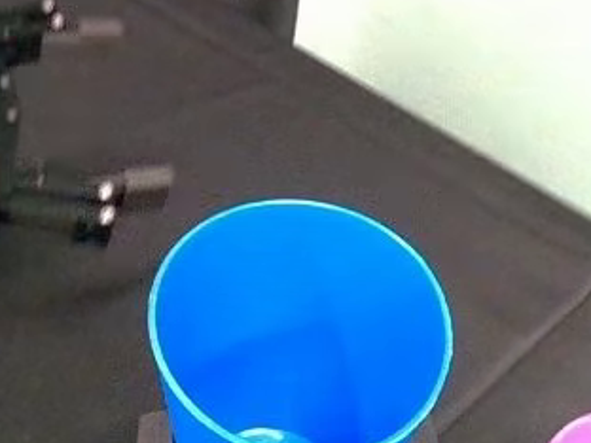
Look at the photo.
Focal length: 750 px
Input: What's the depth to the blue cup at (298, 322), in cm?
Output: 18.2 cm
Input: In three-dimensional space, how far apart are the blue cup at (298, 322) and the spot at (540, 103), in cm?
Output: 65.5 cm
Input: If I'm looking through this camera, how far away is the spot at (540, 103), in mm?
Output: 772 mm
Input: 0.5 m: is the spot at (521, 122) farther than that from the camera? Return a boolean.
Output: true
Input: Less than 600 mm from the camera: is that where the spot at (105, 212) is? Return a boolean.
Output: true
